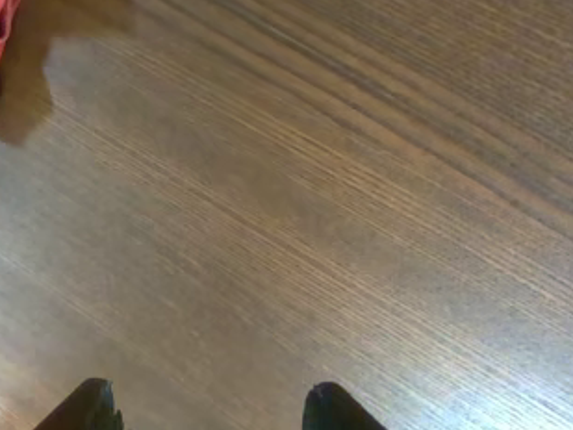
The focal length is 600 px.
[request] How do the spot at pixel [63, 367] and the spot at pixel [338, 210] compare, which is closer to the camera?
[reply] the spot at pixel [338, 210]
[request] Let me know the depth of the spot at pixel [384, 221]. I need it in inches.
[reply] 11.7 inches
[request] How far is the spot at pixel [390, 316] from me, looking through this camera in inches?
[reply] 12.0 inches
[request] So how far away from us is the spot at pixel [136, 104] in this picture in inches?
[reply] 12.3 inches
[request] Guess how far the spot at pixel [442, 30] is from the lens. I need it in inches.
[reply] 10.7 inches
